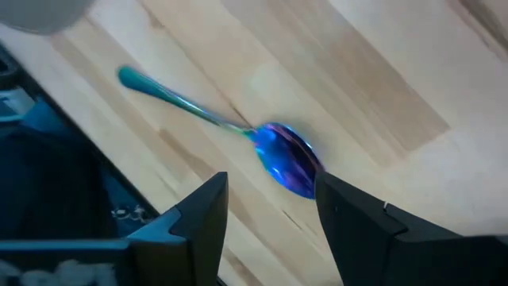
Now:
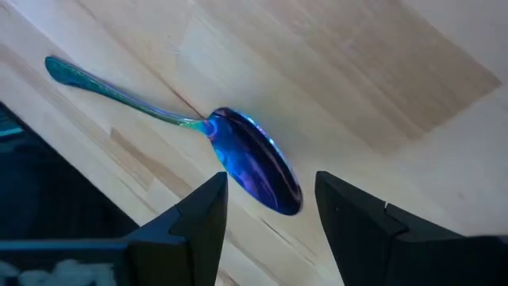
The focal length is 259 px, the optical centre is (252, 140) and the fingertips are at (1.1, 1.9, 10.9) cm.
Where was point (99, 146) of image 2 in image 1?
[143, 142]
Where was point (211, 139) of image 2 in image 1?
[256, 144]
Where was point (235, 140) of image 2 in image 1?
[279, 146]
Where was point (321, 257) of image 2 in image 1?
[326, 248]
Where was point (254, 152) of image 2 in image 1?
[296, 157]
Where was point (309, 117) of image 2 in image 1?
[335, 135]
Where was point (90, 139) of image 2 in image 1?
[135, 134]
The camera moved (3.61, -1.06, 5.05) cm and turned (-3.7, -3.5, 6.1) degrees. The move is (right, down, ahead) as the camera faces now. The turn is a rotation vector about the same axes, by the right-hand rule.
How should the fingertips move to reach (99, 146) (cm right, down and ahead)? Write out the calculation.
Match in image 1: (143, 142)
Lens distortion: small
Corrected for the turn = (143, 142) rotated by (3.7, 3.5, -6.1) degrees = (161, 136)
Disparity in x = 161 - 99 = 62 px
Pixels from centre = 161 - 252 = -91 px
Depth = (focal length * move right - pixels from centre * move ahead) / disparity = (259 * 3.61 - (-91) * 5.05) / 62 = (934.99 - (-459.55)) / 62 = 1394.54 / 62 = 22.5 cm
Right of the camera ≈ -13.4 cm
Down from the camera ≈ 0.5 cm
Offset = (right, down, depth) - fingertips = (-13.4, 0.5, 22.5) - (1.1, 1.9, 10.9) = (-14.5, -1.4, 11.6) cm
Is that point where the fingertips would close? no
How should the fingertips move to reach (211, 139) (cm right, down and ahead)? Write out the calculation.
Match in image 1: (256, 144)
Lens distortion: small
Corrected for the turn = (256, 144) rotated by (3.7, 3.5, -6.1) degrees = (271, 126)
Disparity in x = 271 - 211 = 60 px
Pixels from centre = 271 - 252 = 19 px
Depth = (focal length * move right - pixels from centre * move ahead) / disparity = (259 * 3.61 - 19 * 5.05) / 60 = (934.99 - 95.95) / 60 = 839.04 / 60 = 14.0 cm
Right of the camera = (x - centre x) * depth / focal length = (211 - 252) * 14.0 / 259 = -2.2 cm
Down from the camera = (y - centre y) * depth / focal length = (139 - 140) * 14.0 / 259 = -0.1 cm
Offset = (right, down, depth) - fingertips = (-2.2, -0.1, 14.0) - (1.1, 1.9, 10.9) = (-3.3, -2.0, 3.1) cm
Is that point where the fingertips would close? no
